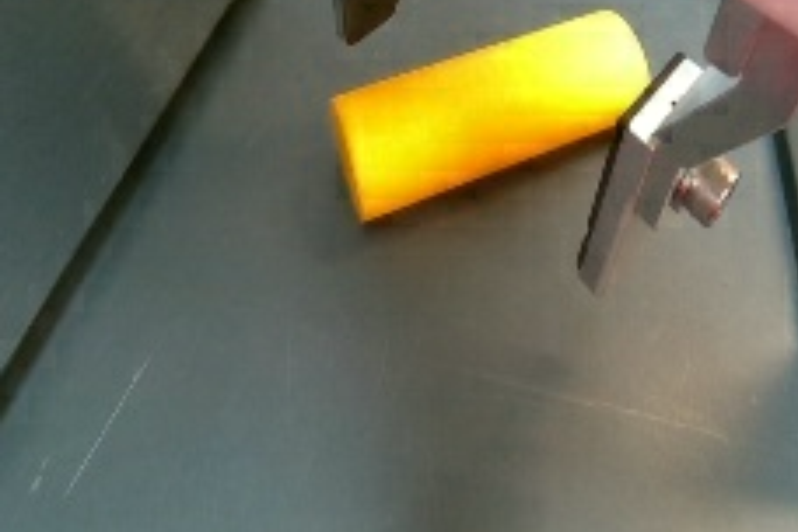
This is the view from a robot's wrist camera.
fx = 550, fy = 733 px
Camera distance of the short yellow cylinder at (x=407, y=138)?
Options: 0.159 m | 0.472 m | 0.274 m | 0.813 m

0.159 m

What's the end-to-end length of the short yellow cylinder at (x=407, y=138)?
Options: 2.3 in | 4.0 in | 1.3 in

4.0 in

